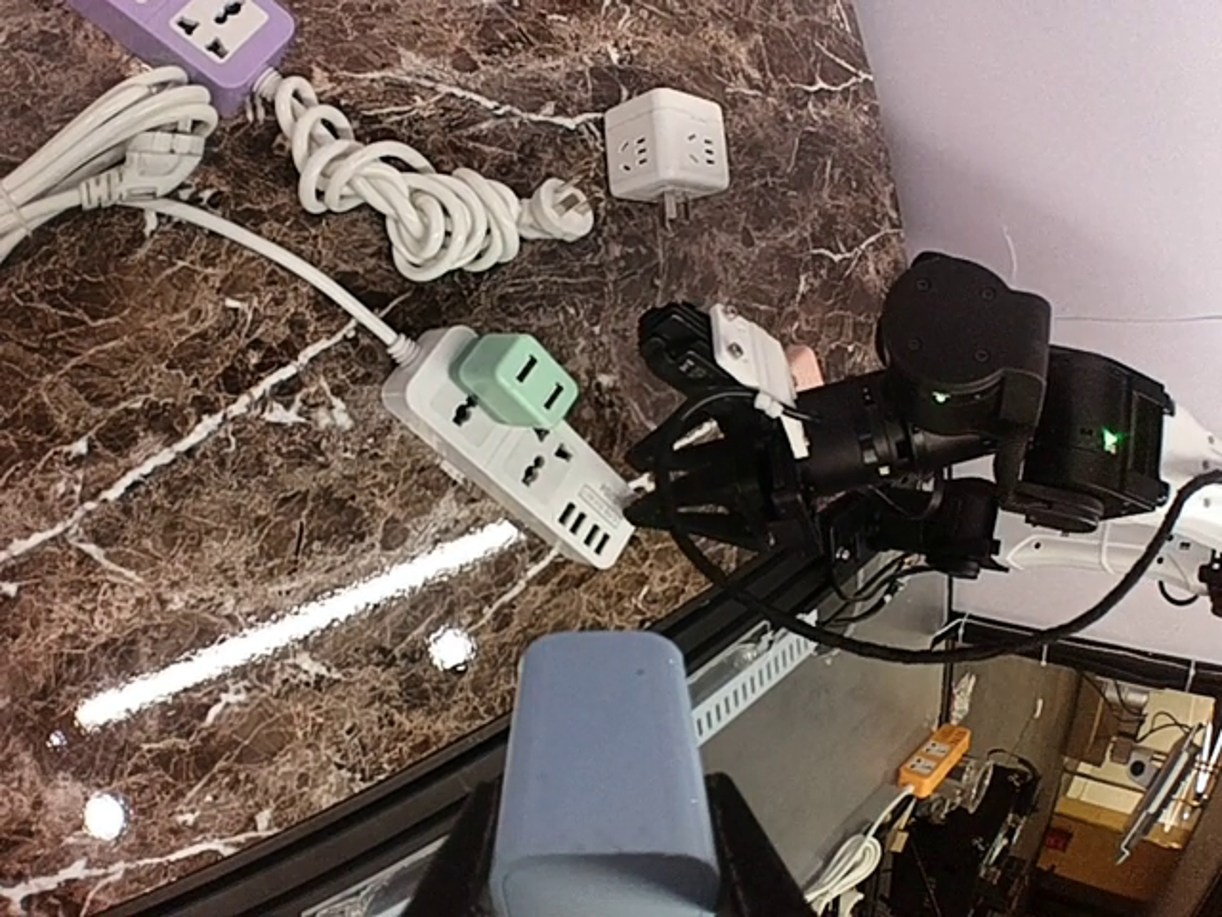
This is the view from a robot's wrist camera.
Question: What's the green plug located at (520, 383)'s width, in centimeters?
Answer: 5.2 centimeters

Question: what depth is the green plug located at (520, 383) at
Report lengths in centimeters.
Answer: 26.9 centimeters

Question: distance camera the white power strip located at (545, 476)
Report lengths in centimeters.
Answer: 33.7 centimeters

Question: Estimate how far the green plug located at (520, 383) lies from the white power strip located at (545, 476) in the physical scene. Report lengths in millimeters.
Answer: 79 millimeters

